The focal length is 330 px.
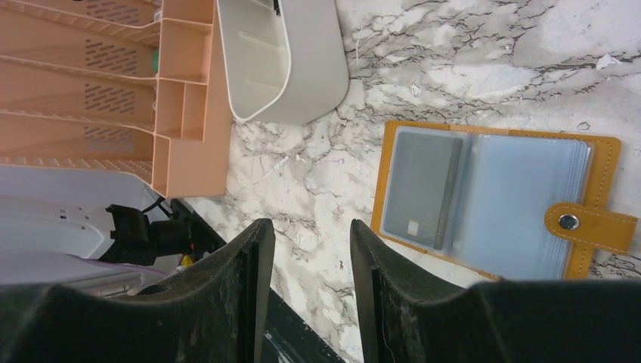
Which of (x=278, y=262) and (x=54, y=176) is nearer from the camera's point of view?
(x=278, y=262)

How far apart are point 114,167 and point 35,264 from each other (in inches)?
11.06

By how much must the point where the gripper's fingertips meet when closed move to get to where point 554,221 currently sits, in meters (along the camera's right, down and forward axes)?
(0.142, 0.003, 0.042)

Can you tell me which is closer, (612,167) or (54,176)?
(612,167)

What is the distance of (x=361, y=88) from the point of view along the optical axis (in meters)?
0.316

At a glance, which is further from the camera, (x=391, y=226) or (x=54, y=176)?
(x=54, y=176)

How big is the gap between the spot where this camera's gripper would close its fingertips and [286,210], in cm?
25.5

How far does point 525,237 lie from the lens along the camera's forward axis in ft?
0.684

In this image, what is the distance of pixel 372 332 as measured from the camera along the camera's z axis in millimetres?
90

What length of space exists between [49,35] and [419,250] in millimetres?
710

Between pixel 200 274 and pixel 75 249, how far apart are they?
19.01 inches

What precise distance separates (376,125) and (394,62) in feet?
0.186

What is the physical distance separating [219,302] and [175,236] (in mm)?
538

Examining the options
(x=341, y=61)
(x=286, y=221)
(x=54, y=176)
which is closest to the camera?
(x=341, y=61)

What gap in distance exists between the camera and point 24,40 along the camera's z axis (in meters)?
0.553

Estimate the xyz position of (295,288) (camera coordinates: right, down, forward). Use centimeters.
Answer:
(-3.2, 12.5, 39.0)

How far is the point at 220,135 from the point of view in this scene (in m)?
0.484

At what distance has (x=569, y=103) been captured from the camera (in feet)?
0.654

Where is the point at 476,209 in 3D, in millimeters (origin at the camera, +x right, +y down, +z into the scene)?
(109, 19, 231)

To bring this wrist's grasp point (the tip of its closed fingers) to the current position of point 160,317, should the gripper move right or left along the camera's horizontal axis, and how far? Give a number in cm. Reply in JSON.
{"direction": "left", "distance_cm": 1.9}

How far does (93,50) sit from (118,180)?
11.34 inches

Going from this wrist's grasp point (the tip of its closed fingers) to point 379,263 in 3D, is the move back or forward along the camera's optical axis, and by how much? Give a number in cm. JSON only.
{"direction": "back", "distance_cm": 5.8}

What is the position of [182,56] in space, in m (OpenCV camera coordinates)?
(-0.205, -0.186, 0.476)

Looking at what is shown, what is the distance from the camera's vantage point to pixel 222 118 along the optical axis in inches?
18.90

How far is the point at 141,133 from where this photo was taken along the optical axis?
69.4 centimetres

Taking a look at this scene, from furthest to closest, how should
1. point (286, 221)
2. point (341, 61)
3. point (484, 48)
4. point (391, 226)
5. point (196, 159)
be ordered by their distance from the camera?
1. point (196, 159)
2. point (286, 221)
3. point (341, 61)
4. point (391, 226)
5. point (484, 48)

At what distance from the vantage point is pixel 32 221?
40.1 centimetres
